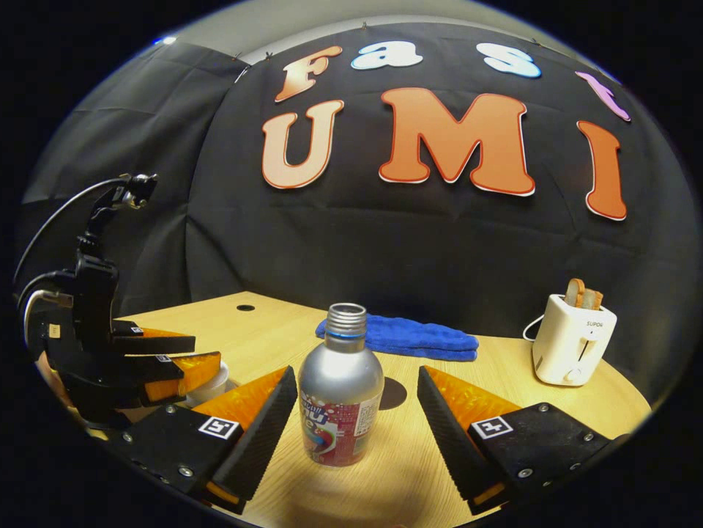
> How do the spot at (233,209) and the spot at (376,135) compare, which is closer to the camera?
the spot at (376,135)
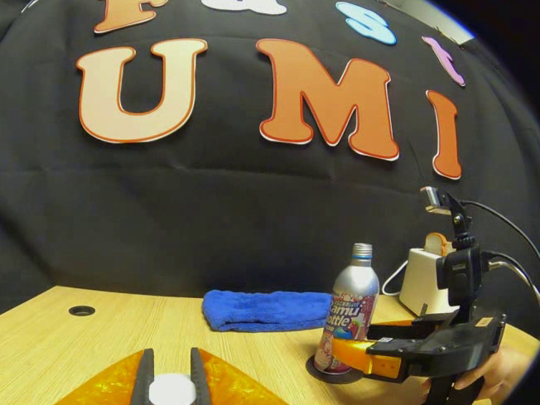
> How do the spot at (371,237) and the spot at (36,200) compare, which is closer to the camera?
the spot at (36,200)
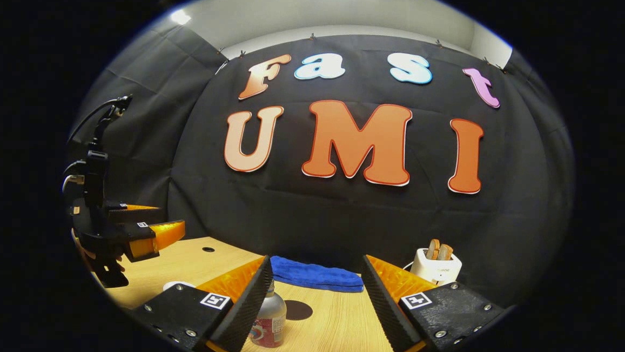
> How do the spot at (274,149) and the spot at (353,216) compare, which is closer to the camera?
the spot at (353,216)
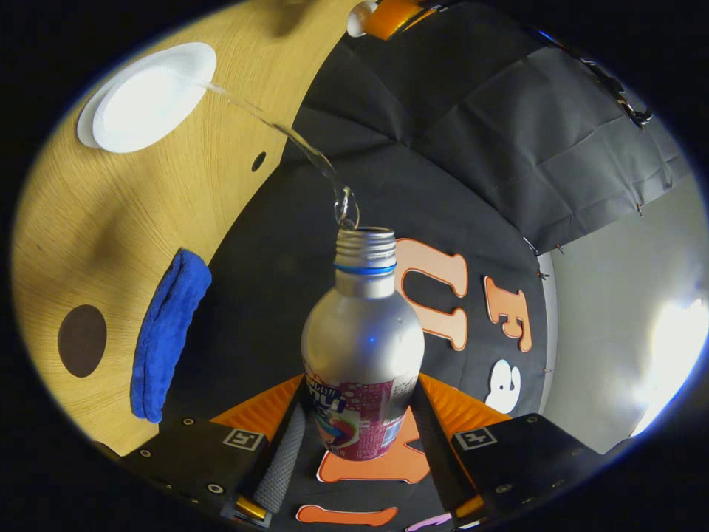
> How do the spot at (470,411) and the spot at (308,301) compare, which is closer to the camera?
the spot at (470,411)
